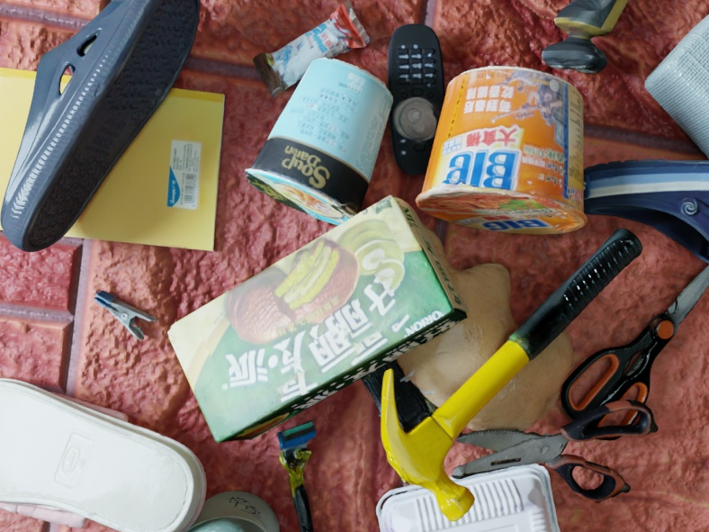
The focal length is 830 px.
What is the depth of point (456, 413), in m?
0.697
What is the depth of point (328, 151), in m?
0.669
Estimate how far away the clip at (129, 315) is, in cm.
75.1
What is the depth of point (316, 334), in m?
0.683
